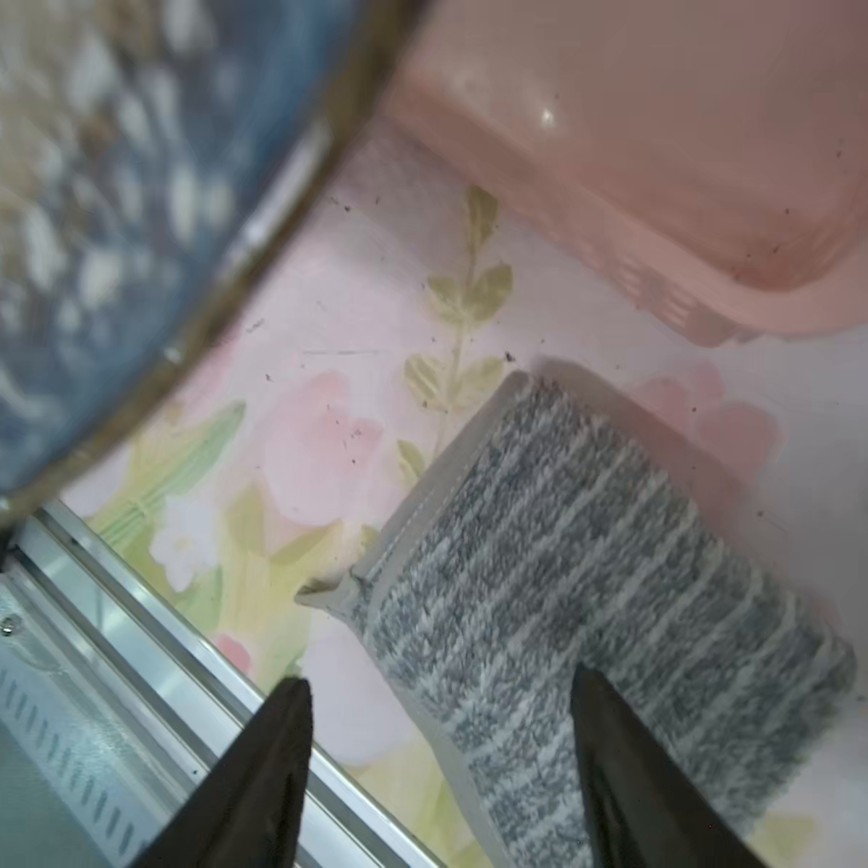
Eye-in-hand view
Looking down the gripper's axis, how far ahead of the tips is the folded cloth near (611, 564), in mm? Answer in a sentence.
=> For the fingertips to be even with the folded cloth near (611, 564), the arm must advance 45 millimetres.
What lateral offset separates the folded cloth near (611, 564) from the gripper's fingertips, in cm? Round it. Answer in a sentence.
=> Lining my fingers up with the folded cloth near (611, 564) takes a sideways move of 5 centimetres to the right.
